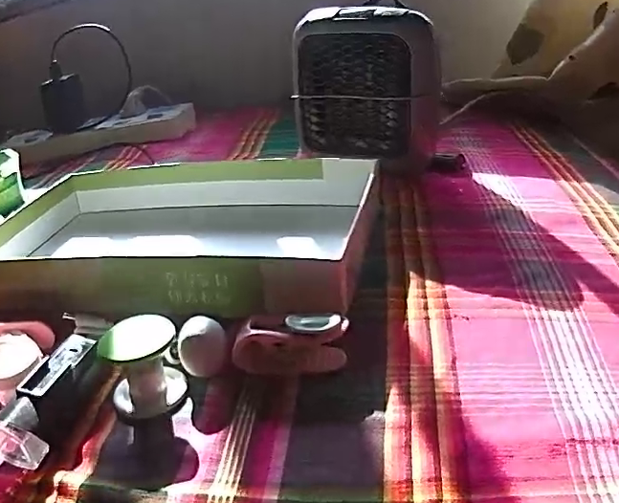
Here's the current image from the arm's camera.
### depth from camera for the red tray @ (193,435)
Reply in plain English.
The camera can't see the red tray from here.

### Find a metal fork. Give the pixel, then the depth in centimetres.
I can't spot any metal fork.

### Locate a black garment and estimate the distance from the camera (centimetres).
I don't see a black garment.

